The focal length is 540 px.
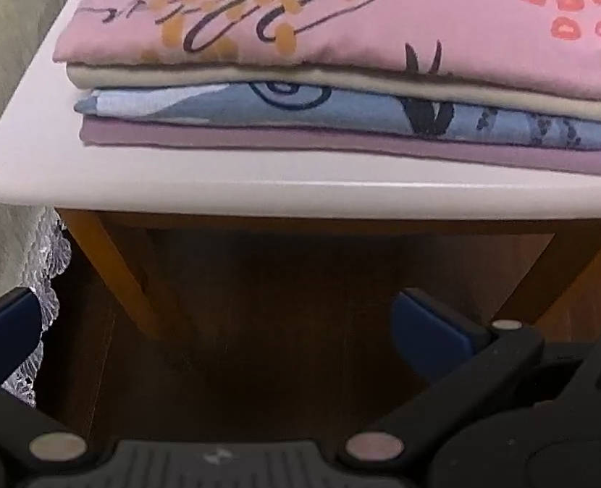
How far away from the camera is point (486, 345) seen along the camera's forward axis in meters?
0.106

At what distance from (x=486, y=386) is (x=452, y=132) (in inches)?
5.78

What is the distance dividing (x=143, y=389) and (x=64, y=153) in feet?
1.434

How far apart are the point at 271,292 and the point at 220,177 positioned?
448 mm

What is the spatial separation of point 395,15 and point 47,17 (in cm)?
38.1

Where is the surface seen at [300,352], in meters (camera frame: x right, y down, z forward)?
(0.002, 0.127, 0.629)

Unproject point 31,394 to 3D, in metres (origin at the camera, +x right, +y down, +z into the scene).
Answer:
(-0.234, 0.143, 0.434)

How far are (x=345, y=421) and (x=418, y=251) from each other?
23.4cm

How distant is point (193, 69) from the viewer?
197 mm

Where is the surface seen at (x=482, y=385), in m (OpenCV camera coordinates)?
(0.030, 0.023, 0.083)

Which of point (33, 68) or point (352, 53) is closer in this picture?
point (352, 53)

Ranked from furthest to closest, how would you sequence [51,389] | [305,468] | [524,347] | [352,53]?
[51,389] → [352,53] → [524,347] → [305,468]

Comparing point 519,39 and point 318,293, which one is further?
point 318,293

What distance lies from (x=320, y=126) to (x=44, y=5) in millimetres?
360

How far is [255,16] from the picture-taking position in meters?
0.183

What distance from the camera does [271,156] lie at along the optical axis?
0.740 feet

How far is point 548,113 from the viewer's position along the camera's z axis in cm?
20.9

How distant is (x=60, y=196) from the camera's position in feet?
0.751

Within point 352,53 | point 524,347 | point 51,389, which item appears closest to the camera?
point 524,347

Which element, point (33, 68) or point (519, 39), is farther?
point (33, 68)

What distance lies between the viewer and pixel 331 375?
2.021 feet

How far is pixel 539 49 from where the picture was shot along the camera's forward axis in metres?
0.201

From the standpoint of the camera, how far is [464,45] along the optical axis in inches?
7.48
